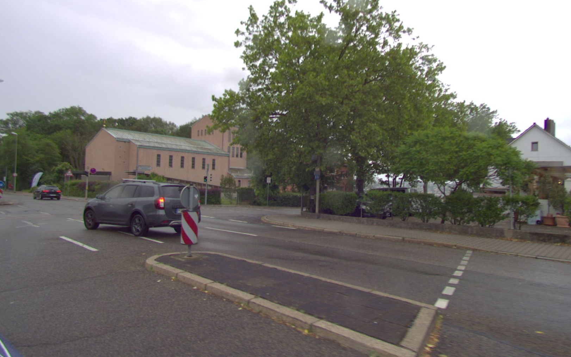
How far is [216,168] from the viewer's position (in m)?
75.2

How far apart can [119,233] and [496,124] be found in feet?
238

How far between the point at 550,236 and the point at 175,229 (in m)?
11.4

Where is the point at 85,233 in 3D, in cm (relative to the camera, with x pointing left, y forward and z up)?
(576, 1009, -154)

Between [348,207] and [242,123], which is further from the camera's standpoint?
[242,123]

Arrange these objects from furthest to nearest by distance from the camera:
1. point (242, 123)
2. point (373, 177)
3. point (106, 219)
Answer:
point (373, 177) > point (242, 123) > point (106, 219)

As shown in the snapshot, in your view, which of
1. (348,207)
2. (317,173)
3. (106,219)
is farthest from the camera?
(317,173)

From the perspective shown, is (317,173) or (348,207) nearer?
(348,207)

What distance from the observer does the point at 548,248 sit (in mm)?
9703

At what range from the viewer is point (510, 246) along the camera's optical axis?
9.91 meters

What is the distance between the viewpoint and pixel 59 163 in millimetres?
73697

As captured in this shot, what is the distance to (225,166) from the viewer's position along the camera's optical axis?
7692 centimetres

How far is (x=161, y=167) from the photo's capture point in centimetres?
6586

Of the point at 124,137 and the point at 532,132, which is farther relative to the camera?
the point at 124,137

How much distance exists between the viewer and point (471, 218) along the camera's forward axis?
1225 cm

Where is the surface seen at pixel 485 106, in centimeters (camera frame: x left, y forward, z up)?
(-3055, 5384, 1076)

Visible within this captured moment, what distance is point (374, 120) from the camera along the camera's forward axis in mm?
16919

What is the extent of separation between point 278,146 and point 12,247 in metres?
11.8

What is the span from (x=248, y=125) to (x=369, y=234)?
910 centimetres

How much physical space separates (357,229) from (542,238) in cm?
569

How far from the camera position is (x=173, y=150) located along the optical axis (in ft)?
221

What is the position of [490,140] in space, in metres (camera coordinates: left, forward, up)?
(-6.86, 11.84, 1.23)

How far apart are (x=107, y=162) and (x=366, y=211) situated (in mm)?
61550
